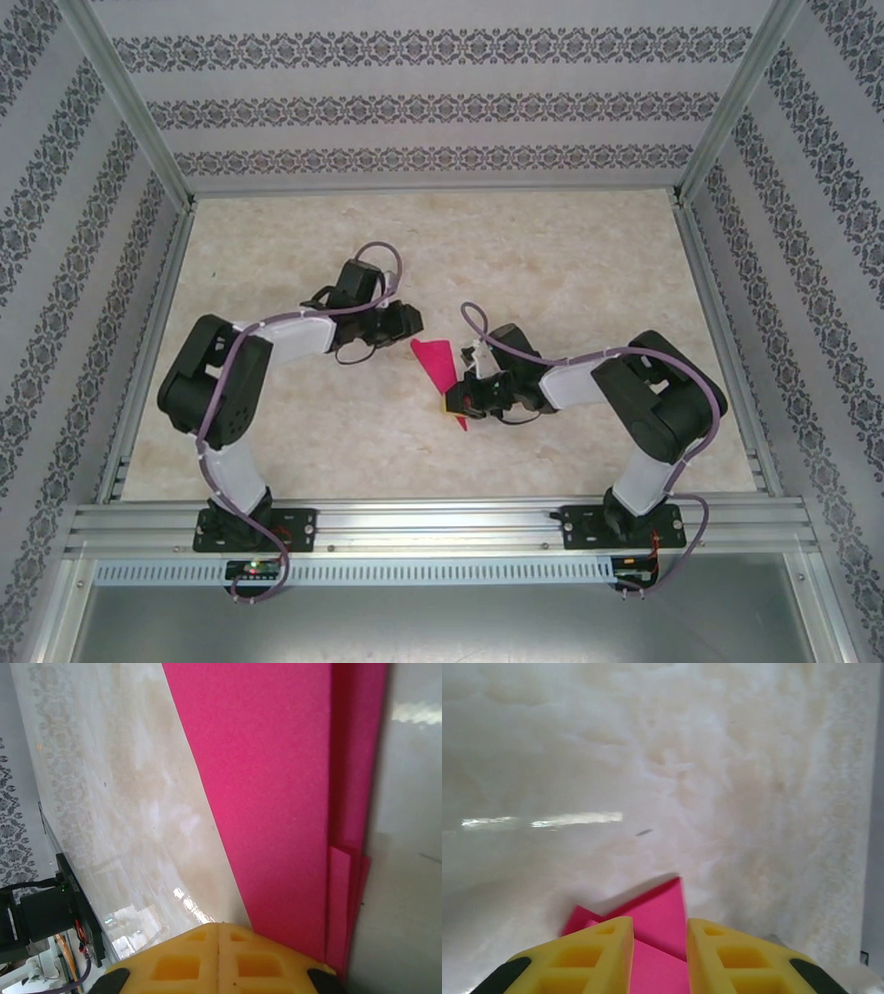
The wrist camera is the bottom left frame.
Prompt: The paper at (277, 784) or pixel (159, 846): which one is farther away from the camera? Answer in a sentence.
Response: Measured from the camera, the farther of the paper at (277, 784) and pixel (159, 846) is pixel (159, 846).

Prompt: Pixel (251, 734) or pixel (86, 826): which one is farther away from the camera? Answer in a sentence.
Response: Measured from the camera, the farther of pixel (251, 734) and pixel (86, 826) is pixel (86, 826).

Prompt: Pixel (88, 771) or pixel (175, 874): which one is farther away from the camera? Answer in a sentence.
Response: Measured from the camera, the farther of pixel (88, 771) and pixel (175, 874) is pixel (88, 771).

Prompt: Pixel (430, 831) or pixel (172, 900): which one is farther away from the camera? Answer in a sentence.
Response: Measured from the camera, the farther of pixel (430, 831) and pixel (172, 900) is pixel (172, 900).

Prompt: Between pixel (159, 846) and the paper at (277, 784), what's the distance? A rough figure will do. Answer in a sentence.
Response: In the real scene, pixel (159, 846) and the paper at (277, 784) are separated by 3 in, point to point.

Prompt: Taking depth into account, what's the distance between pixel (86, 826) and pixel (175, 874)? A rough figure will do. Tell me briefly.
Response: The estimated distance from pixel (175, 874) to pixel (86, 826) is 6 in.

